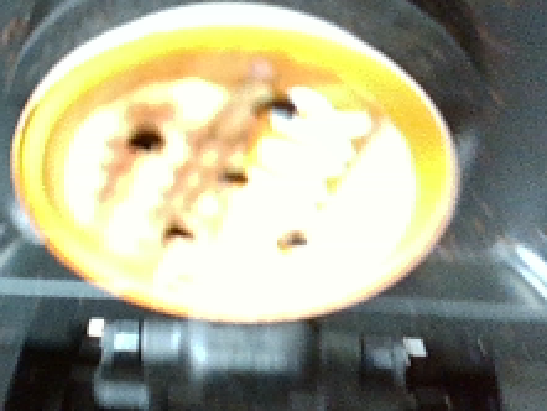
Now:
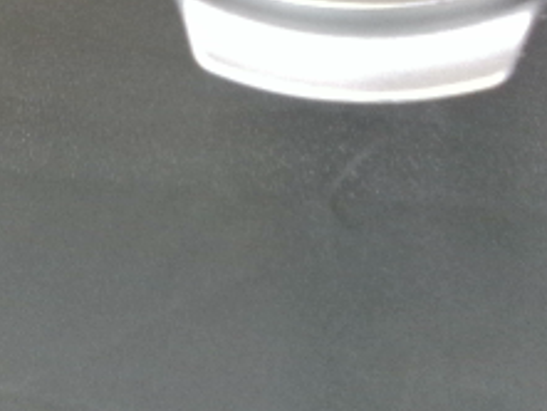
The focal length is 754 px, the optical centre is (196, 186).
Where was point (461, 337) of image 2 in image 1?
out of view
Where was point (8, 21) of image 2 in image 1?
out of view
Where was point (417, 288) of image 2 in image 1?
out of view
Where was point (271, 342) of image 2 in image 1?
out of view
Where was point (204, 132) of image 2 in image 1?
out of view
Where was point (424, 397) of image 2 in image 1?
out of view
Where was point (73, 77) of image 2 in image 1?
out of view
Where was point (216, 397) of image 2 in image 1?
out of view
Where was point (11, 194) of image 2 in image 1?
out of view
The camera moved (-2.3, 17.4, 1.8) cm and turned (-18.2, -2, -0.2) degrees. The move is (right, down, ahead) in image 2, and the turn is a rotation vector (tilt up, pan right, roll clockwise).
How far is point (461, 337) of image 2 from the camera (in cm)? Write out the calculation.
Match in image 1: out of view, so can't triangulate
Depth by eye ≈ 30.8 cm
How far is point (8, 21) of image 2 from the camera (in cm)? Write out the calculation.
Match in image 1: out of view, so can't triangulate
Depth by eye ≈ 39.5 cm
